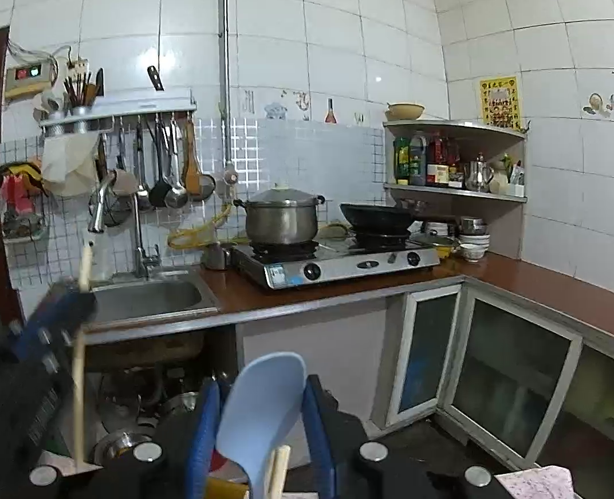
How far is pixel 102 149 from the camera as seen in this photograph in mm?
1091

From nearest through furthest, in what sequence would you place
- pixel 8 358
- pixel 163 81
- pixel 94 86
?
pixel 8 358, pixel 94 86, pixel 163 81

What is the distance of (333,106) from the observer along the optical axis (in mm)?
1560

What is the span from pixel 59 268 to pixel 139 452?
55.30 inches

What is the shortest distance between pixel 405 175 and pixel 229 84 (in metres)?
0.937

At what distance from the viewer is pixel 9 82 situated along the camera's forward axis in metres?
0.871

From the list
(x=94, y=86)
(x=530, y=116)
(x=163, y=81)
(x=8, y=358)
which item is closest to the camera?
(x=8, y=358)

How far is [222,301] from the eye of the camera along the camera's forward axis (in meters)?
0.954

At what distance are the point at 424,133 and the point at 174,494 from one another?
180.4 cm

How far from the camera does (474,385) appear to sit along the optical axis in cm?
127.5

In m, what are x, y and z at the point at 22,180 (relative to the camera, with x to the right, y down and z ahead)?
(-1.025, -0.298, 0.972)

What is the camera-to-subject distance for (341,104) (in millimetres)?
1578

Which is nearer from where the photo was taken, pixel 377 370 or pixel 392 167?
pixel 377 370

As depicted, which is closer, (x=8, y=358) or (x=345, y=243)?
(x=8, y=358)

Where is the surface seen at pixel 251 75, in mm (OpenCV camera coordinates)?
(-210, -743, 1356)

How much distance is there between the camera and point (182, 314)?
2.777 feet

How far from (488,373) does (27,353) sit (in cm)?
146.3

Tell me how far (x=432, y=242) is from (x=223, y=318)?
1018 mm

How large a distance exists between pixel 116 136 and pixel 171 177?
27.3cm

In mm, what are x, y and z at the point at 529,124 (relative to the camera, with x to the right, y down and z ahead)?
(1130, -653, 1440)

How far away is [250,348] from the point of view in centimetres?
96.2

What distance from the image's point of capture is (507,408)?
3.676 feet

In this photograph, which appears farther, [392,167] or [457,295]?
[392,167]
